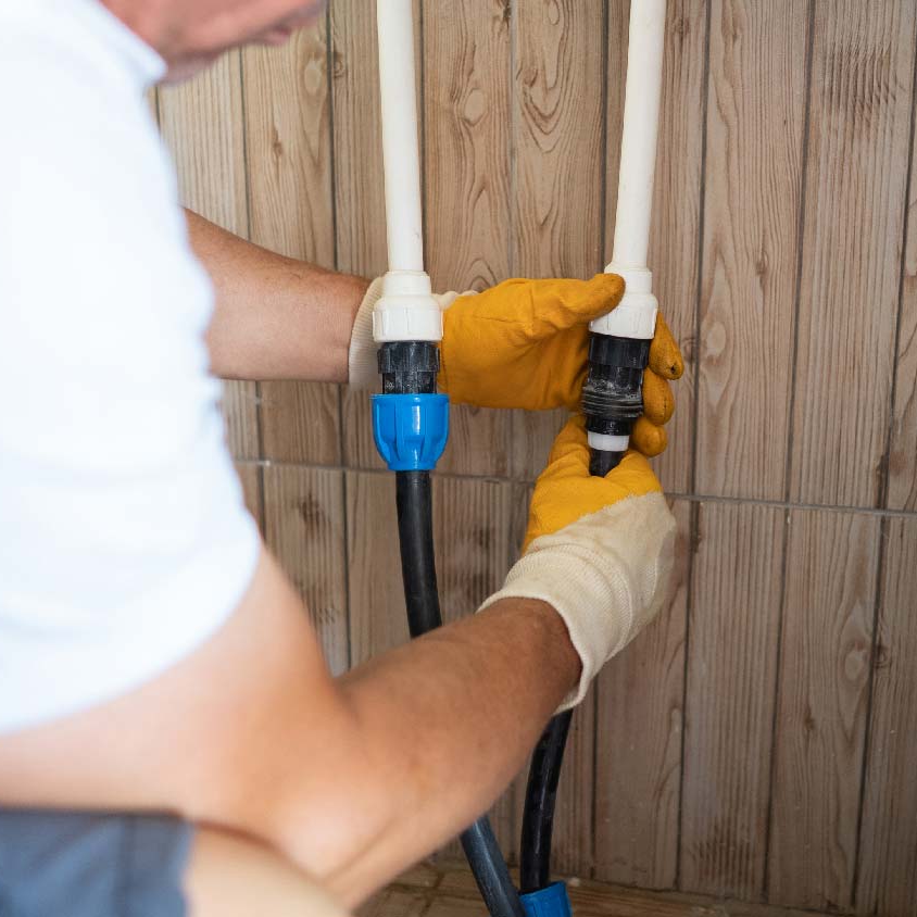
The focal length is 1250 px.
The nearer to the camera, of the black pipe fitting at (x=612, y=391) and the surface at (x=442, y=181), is the black pipe fitting at (x=612, y=391).
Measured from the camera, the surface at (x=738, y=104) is 84.8 cm away.
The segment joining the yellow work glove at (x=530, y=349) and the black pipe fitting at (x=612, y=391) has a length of 6.9 cm.
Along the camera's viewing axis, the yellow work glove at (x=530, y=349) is 81.2 cm out.
